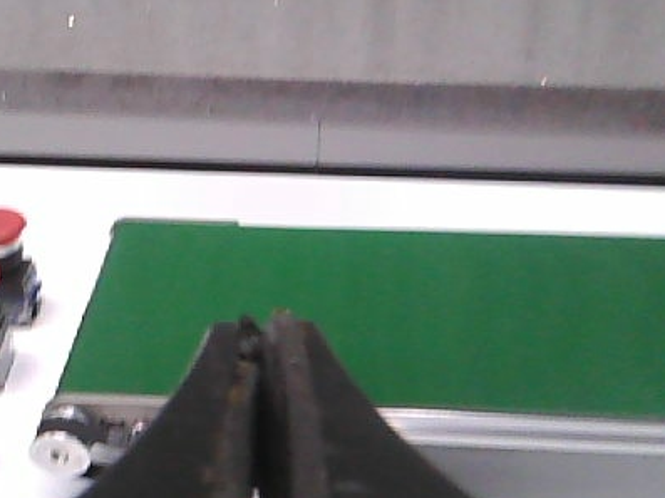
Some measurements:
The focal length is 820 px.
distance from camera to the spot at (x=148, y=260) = 0.471m
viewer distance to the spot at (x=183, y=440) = 0.079m
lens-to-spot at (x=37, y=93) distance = 0.637m
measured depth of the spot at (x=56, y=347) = 0.505m
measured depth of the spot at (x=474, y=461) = 0.455m
